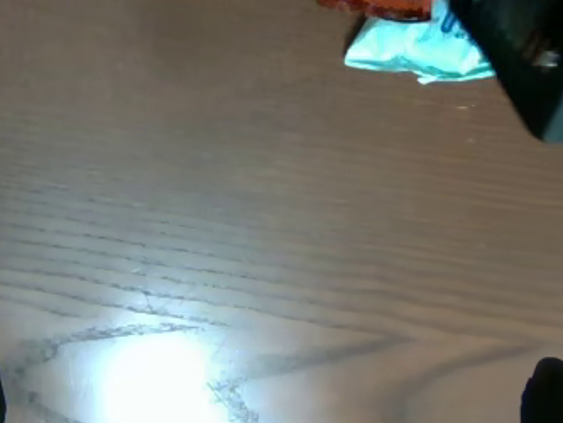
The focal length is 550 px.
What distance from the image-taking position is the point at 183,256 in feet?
0.91

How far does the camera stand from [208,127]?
0.26 meters

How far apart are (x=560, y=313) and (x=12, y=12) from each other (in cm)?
32.9

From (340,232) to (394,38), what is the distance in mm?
100

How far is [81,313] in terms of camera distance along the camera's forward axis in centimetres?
27.3

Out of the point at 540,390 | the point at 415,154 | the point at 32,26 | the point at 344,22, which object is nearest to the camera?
the point at 540,390

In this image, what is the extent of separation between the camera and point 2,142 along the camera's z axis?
24.8 centimetres

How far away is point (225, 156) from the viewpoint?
268 millimetres

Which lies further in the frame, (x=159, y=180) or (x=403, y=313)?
(x=403, y=313)

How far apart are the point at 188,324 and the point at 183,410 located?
0.05m

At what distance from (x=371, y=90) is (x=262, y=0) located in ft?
0.22

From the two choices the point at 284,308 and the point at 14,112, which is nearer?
the point at 14,112

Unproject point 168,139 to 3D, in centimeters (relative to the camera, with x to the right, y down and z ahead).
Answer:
(-5.5, -3.5, 26.2)

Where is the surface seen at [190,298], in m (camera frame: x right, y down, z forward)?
(-0.047, 0.044, 0.282)

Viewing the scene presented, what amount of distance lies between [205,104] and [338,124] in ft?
0.22

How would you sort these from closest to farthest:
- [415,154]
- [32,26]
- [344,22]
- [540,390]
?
[540,390] < [32,26] < [344,22] < [415,154]

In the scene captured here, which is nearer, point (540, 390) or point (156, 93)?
point (540, 390)

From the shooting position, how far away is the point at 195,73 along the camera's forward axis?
0.26 m

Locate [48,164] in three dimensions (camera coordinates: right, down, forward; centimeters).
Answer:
(-11.1, -2.2, 25.4)

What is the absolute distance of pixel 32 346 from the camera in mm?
273

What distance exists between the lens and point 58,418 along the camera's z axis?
284 mm

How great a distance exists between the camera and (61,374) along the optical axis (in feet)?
0.91

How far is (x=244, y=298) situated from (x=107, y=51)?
0.456 ft
